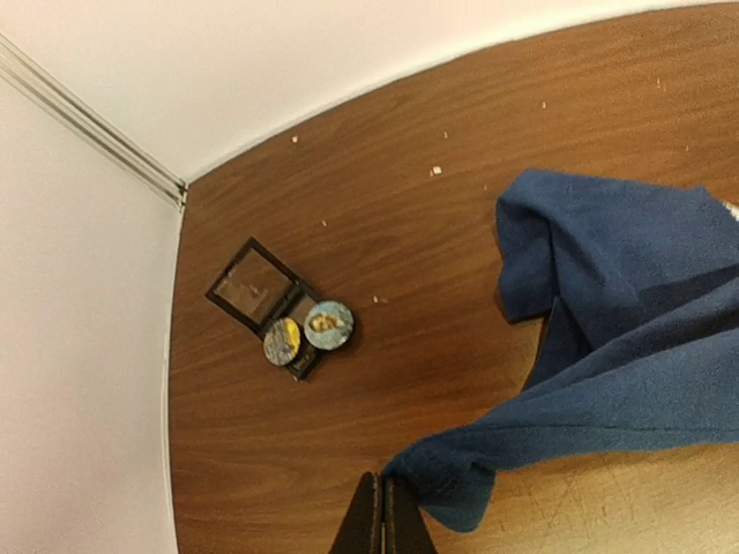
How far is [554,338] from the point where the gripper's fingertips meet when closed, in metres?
0.208

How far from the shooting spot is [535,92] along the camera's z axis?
36.5 cm

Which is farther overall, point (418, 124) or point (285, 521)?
point (418, 124)

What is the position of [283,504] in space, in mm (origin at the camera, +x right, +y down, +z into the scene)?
(-85, 192, 301)

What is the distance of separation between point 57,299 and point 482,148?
0.496 metres

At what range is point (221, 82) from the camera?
44.1cm

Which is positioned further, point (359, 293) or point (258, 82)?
point (258, 82)

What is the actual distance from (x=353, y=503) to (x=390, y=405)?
0.232 metres

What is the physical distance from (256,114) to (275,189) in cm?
14.5

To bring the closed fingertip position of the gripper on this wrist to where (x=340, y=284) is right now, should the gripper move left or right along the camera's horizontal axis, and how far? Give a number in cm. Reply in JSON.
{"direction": "left", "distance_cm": 3.8}

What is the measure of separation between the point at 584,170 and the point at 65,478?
57.9cm

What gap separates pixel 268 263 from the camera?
0.356 meters

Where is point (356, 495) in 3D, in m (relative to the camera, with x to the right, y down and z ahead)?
(-0.005, 0.047, 0.079)

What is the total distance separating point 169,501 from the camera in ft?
1.138

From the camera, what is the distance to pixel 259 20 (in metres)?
0.374

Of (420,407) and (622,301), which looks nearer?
(622,301)

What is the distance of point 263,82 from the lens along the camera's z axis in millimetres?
455

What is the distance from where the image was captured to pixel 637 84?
320mm

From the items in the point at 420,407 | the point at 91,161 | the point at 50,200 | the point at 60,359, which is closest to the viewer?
the point at 420,407

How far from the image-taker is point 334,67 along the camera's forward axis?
17.87 inches

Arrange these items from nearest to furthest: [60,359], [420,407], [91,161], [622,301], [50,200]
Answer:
[622,301] → [420,407] → [60,359] → [50,200] → [91,161]

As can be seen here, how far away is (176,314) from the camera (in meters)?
0.444

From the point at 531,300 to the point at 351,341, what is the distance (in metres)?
0.156

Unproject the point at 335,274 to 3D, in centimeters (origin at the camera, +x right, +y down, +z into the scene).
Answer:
(-4.2, -1.4, 37.1)

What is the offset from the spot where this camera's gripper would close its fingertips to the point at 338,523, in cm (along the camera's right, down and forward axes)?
(-3.4, 13.9, 18.5)

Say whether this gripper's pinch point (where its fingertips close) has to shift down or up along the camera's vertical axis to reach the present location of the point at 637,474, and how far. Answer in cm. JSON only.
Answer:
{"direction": "down", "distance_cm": 7.8}

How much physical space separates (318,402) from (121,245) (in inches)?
14.53
